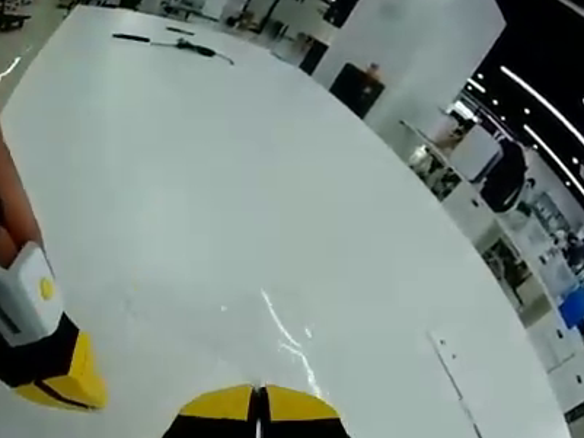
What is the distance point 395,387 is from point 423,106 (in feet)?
8.663

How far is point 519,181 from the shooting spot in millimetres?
1848

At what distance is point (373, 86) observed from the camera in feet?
7.332

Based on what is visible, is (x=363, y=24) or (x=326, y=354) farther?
(x=363, y=24)

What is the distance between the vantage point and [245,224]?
1.259 feet

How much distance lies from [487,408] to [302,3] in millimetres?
5704

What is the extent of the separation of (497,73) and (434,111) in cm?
335.6

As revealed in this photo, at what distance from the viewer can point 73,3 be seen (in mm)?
2624

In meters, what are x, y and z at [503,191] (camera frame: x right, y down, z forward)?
(1.611, -0.227, 1.929)

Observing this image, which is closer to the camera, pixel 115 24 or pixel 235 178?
pixel 235 178

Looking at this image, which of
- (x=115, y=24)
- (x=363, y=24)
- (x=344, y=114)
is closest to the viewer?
(x=115, y=24)

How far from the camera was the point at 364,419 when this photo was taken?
265 mm

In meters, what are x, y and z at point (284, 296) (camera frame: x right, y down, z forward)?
(-0.007, 0.086, 0.334)

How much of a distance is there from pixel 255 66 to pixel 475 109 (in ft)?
15.971

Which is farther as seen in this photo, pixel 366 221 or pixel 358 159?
pixel 358 159

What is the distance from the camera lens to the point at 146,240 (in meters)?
0.286

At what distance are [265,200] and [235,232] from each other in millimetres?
97

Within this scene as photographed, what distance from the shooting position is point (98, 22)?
0.726 metres

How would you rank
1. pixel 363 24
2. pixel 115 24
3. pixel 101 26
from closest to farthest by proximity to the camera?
1. pixel 101 26
2. pixel 115 24
3. pixel 363 24

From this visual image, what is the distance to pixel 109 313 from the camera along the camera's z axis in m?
0.213

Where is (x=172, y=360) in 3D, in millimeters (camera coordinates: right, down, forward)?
(-95, 115, 217)

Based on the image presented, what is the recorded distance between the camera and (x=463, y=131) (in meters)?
2.181

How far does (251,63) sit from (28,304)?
46.58 inches
